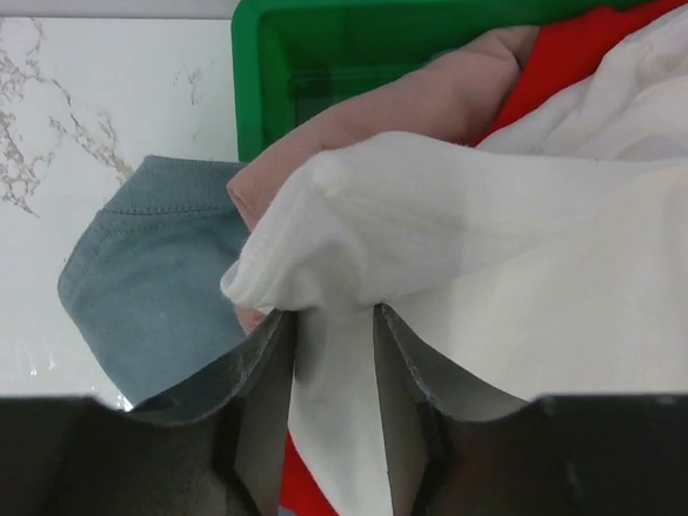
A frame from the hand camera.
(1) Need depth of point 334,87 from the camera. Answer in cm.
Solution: It's roughly 25.1 centimeters from the lens.
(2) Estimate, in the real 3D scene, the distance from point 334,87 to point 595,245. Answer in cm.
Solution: Just about 15.4 centimeters.
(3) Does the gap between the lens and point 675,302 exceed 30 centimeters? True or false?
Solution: false
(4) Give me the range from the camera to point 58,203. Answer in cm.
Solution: The depth is 25.2 centimeters.
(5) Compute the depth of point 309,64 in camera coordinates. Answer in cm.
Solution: Point 309,64 sits about 23.7 centimeters away.
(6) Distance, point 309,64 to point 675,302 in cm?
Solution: Around 19.8 centimeters.
